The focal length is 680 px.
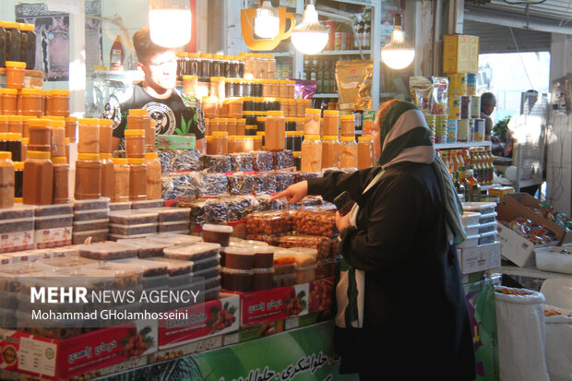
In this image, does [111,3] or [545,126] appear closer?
[111,3]

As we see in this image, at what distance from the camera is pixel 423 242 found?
2789mm

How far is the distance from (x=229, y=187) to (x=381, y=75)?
601 centimetres

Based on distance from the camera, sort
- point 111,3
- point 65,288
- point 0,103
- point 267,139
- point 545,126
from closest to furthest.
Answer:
point 65,288, point 0,103, point 267,139, point 111,3, point 545,126

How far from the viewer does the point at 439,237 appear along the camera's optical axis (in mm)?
2824

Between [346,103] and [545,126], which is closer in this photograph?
[346,103]

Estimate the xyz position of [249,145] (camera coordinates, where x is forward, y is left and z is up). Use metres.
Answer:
(4.15, 0.22, 0.28)

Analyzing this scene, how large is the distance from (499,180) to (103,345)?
8798mm

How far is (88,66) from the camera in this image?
5.43m

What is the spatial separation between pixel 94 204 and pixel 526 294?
2.72m

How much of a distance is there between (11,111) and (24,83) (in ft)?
1.16

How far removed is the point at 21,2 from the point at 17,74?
7.44ft

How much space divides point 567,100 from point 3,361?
36.3 feet

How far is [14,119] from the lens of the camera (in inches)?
111

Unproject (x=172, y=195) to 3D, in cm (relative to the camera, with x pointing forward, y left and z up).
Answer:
(311, 52, -2)

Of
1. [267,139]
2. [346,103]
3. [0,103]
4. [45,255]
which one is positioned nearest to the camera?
[45,255]

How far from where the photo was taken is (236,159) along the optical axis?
11.9 feet

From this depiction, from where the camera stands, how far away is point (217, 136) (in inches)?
153

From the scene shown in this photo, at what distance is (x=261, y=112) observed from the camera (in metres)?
4.80

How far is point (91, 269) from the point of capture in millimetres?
2213

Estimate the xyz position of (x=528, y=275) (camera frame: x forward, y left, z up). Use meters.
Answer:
(6.10, -2.18, -0.76)

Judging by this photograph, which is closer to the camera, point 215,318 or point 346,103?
point 215,318

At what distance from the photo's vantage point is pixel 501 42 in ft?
46.9
